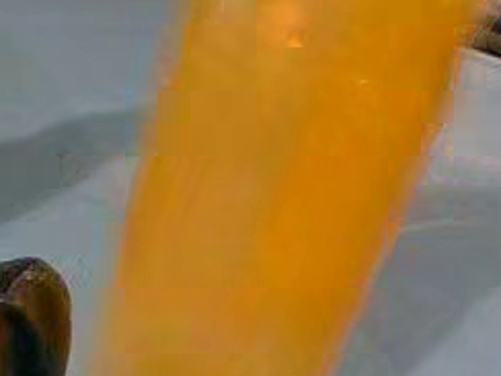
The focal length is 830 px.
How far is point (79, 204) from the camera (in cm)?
29.5
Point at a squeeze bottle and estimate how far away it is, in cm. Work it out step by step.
Pixel: (298, 132)
Opposite edges: (162, 81), (425, 162)
Size in the image = sqrt((425 - 162)^2 + (162 - 81)^2) = 275 px
Physical size ≈ 5.3 cm
Distance from the camera = focal length * physical size / size in the image = 830 * 5.3 / 275 = 16.0 cm
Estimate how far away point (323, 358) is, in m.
0.184
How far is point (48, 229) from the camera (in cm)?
27.5
